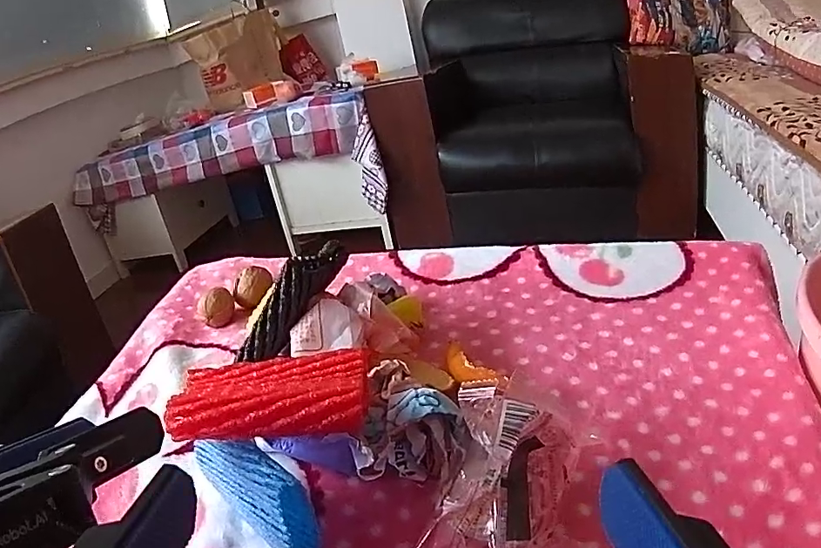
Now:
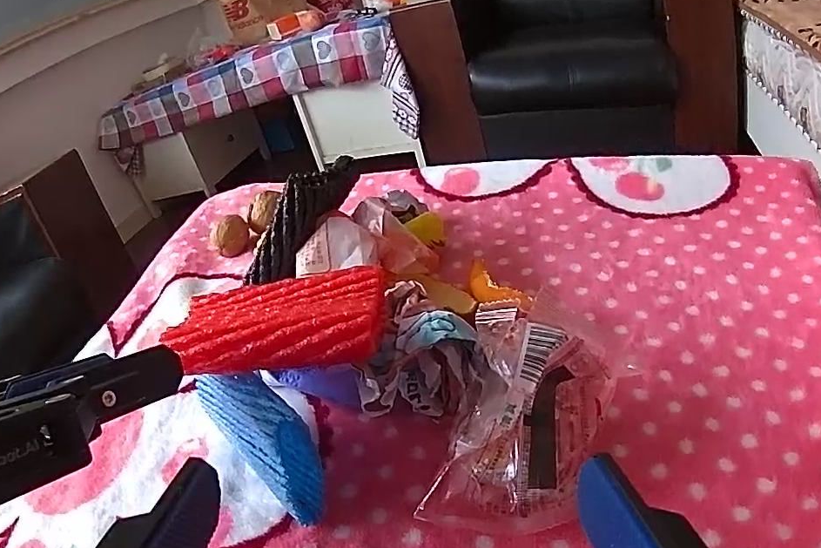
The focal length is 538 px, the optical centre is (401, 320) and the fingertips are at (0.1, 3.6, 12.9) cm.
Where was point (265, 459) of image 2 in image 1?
[267, 519]
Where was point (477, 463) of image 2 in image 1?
[461, 519]
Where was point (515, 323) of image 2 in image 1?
[493, 400]
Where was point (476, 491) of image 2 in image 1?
[461, 544]
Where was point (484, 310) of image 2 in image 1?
[466, 388]
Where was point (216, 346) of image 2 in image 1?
[217, 415]
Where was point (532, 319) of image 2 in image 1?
[508, 396]
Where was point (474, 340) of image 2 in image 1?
[456, 414]
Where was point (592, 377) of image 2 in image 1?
[559, 446]
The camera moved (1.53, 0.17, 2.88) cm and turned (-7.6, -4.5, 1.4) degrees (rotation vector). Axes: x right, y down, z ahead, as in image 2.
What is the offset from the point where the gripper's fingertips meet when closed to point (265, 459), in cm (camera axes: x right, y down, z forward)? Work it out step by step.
Match in image 1: (267, 519)
Lens distortion: significant, but it mostly cancels in the depth
Without the rotation = (267, 519) rotated by (7.6, 4.5, -1.4) degrees = (319, 441)
Disparity in x = 319 - 265 = 54 px
Pixels from centre = 319 - 401 = -82 px
Depth = (focal length * move right - pixels from centre * move ahead) / disparity = (538 * 1.53 - (-82) * 2.88) / 54 = (823.14 - (-236.16)) / 54 = 1059.3 / 54 = 19.6 cm
Right of the camera ~ -5.2 cm
Down from the camera ~ 5.3 cm
From the fingertips = (right, down, depth) - fingertips = (-5.2, 5.3, 19.6) - (0.1, 3.6, 12.9) = (-5.3, 1.7, 6.7) cm
Between the fingers? no
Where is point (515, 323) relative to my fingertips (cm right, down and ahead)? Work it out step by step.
Match in image 1: (493, 400)
Lens distortion: small
Without the rotation = (493, 400) rotated by (7.6, 4.5, -1.4) degrees = (537, 326)
Disparity in x = 537 - 515 = 22 px
Pixels from centre = 537 - 401 = 136 px
Depth = (focal length * move right - pixels from centre * move ahead) / disparity = (538 * 1.53 - 136 * 2.88) / 22 = (823.14 - 391.68) / 22 = 431.46 / 22 = 19.6 cm
Right of the camera = (x - centre x) * depth / focal length = (515 - 401) * 19.6 / 538 = 4.2 cm
Down from the camera = (y - centre y) * depth / focal length = (323 - 320) * 19.6 / 538 = 0.1 cm
From the fingertips = (right, down, depth) - fingertips = (4.2, 0.1, 19.6) - (0.1, 3.6, 12.9) = (4.1, -3.5, 6.7) cm
Between the fingers? no
